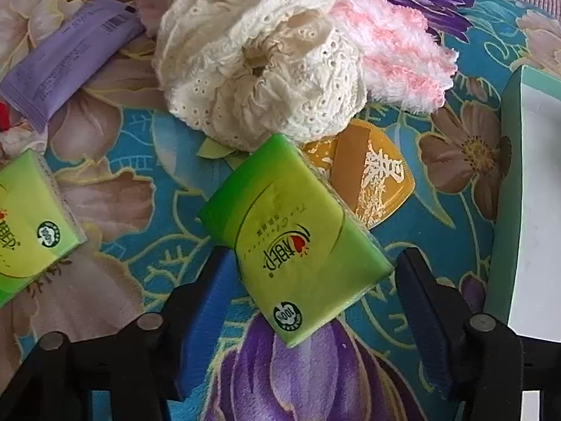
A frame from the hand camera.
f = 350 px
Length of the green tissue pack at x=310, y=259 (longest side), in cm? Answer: I make the green tissue pack at x=310, y=259 about 6.2cm.
